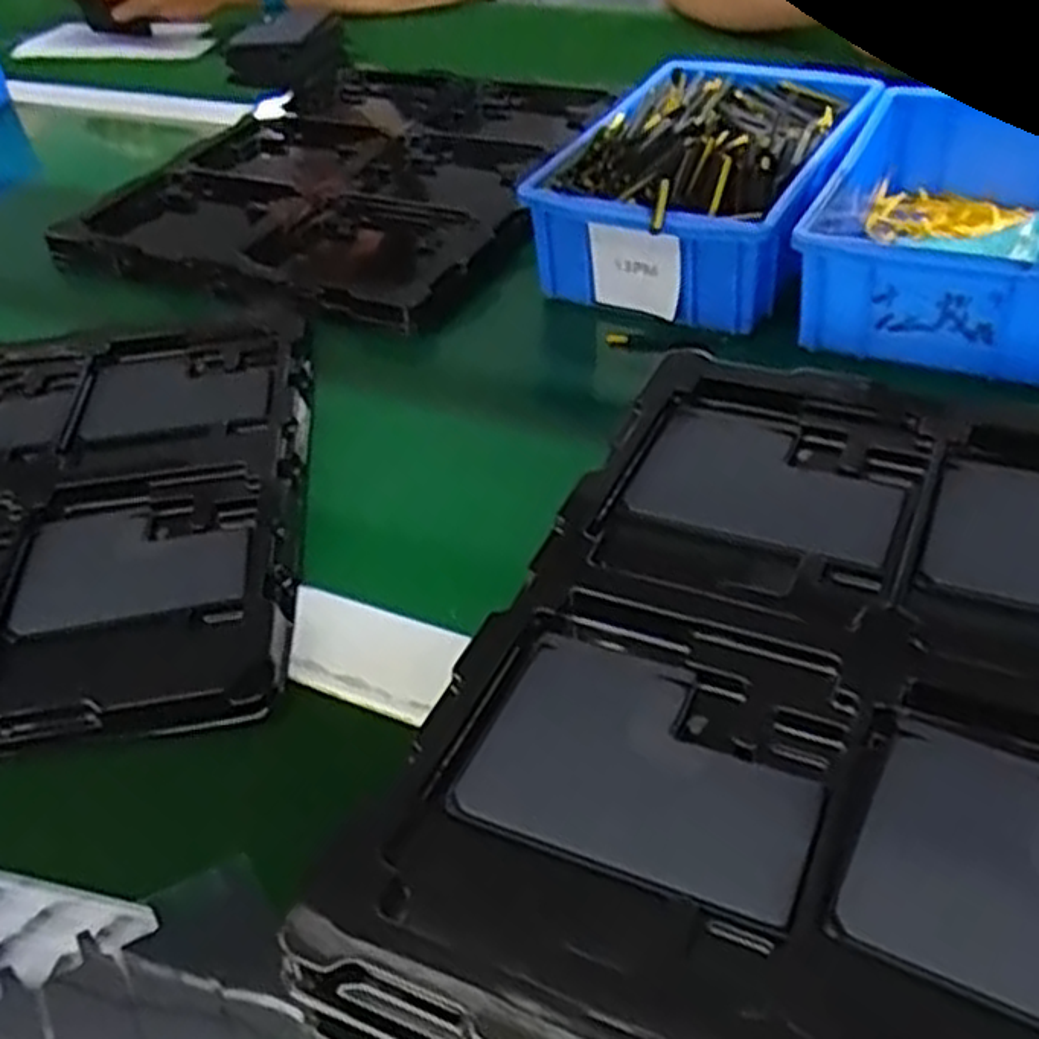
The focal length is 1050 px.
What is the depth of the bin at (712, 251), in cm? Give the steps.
Edge pixels: (542, 291), (882, 83)
True size ≈ 22.8 cm
Size in pixels = √((882 − 542)² + (291 − 83)²) = 399 px
Distance from the camera = focal length × true size ÷ size in pixels = 1050 × 22.8 ÷ 399 = 60.0 cm
